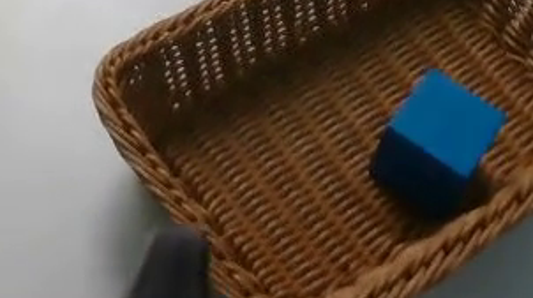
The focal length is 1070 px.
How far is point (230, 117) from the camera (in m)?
0.645
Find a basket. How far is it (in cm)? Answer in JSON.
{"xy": [187, 89], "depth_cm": 64.2}
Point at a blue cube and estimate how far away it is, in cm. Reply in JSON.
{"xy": [438, 136], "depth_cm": 58.3}
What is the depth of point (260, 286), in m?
0.582
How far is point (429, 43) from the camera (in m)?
0.690
